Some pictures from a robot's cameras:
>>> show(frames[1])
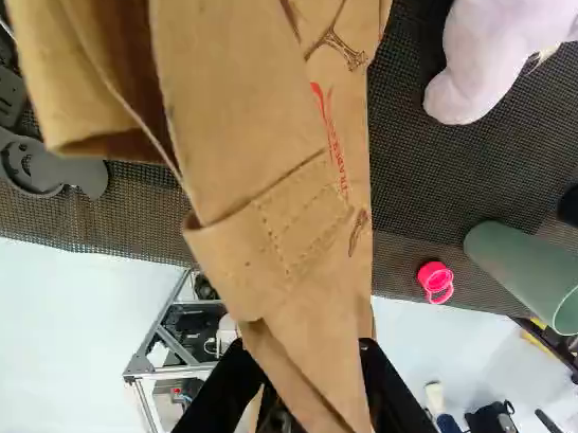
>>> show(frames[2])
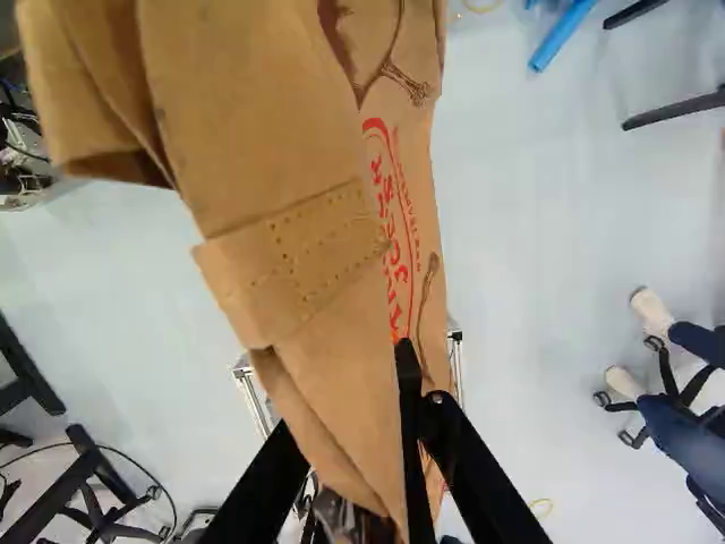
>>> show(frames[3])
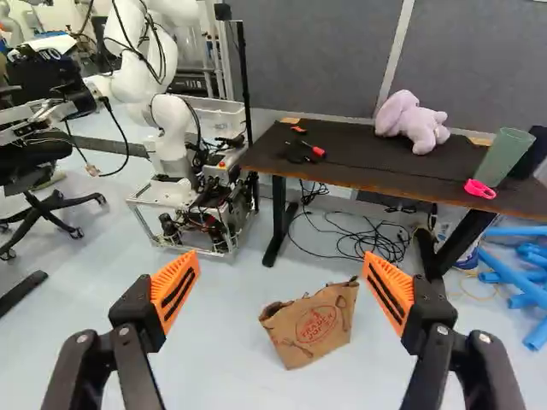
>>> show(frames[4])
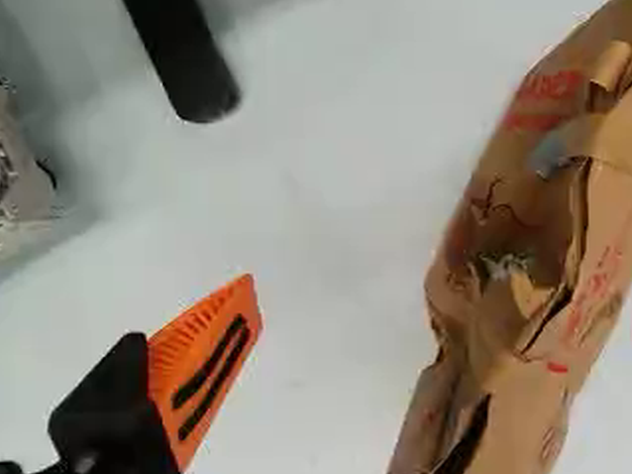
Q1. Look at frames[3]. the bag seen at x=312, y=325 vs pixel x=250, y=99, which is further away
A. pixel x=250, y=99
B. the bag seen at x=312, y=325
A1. A

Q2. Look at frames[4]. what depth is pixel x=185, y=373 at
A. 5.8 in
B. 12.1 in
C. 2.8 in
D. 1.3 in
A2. A

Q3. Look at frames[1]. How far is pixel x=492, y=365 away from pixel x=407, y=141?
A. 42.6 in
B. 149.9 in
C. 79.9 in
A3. C

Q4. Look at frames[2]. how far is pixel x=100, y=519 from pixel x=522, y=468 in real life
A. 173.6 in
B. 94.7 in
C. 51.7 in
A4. B

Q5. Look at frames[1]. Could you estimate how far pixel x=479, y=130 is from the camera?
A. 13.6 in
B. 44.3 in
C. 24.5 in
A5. A

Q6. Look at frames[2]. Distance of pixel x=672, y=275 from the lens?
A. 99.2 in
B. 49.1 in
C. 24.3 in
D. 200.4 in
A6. B

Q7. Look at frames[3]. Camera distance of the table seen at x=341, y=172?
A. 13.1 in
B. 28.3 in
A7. B

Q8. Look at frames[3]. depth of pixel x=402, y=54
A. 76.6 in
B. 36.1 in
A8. B

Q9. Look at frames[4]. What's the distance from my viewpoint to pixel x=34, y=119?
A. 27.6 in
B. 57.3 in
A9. A

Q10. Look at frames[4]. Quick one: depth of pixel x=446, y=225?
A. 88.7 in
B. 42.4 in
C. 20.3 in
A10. C

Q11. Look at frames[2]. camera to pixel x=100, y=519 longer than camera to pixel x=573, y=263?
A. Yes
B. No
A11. A

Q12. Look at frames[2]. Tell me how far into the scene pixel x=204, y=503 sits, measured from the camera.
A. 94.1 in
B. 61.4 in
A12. B

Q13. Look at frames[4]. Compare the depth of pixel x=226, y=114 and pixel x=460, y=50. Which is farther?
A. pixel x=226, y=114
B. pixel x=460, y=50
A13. A

